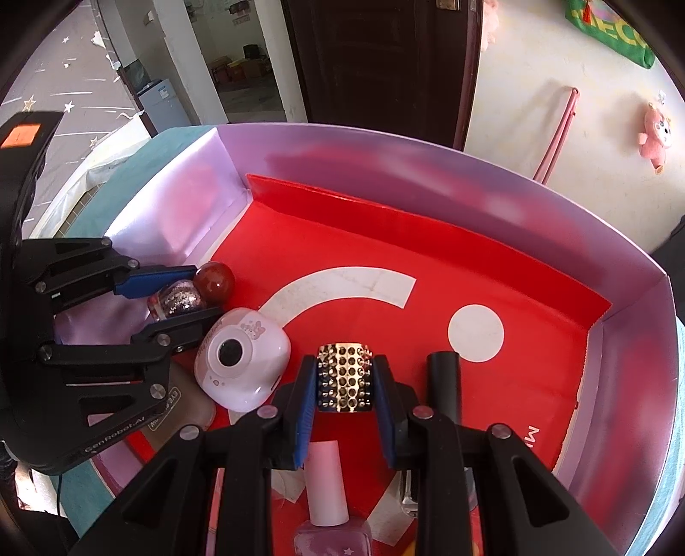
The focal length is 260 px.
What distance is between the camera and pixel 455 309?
0.130 m

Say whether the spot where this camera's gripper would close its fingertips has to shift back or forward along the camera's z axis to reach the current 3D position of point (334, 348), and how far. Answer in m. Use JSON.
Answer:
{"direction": "back", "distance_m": 0.021}

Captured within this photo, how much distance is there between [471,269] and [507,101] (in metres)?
0.980

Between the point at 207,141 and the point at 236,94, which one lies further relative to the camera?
the point at 236,94

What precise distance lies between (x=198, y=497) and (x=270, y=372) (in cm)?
6.9

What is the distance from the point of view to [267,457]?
0.198 feet

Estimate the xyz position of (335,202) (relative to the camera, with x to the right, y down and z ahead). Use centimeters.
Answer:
(-0.4, -5.4, 14.4)

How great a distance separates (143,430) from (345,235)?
16.7 cm

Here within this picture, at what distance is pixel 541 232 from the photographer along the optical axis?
0.097 metres

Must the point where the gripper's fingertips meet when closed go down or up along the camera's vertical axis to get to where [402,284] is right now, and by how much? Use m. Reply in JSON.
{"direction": "up", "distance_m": 0.043}

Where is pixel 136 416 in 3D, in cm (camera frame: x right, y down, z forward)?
(-7.7, 4.5, 6.7)

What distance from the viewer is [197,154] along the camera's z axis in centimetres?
14.2

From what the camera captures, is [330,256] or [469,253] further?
[330,256]

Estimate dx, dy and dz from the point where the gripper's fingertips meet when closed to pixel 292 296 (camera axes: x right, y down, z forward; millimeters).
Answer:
(-30, -37, 18)

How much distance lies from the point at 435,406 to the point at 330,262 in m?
0.097

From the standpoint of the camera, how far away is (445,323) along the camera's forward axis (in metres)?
0.128

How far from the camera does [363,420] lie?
0.372 ft

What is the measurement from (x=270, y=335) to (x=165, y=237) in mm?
115

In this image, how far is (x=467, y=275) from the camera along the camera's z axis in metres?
0.134

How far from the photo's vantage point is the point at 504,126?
703 millimetres

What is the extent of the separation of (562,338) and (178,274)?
0.227m

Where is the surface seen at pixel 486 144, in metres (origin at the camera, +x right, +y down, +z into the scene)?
(0.584, -0.624, 0.824)

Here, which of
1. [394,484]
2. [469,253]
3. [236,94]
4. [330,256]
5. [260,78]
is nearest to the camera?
[394,484]

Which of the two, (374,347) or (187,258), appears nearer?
(374,347)

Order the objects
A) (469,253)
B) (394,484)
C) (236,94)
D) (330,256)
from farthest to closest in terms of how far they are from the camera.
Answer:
(236,94) > (330,256) > (469,253) > (394,484)

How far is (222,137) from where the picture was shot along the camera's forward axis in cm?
15.0

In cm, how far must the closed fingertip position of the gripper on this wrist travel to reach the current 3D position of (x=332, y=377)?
2.7
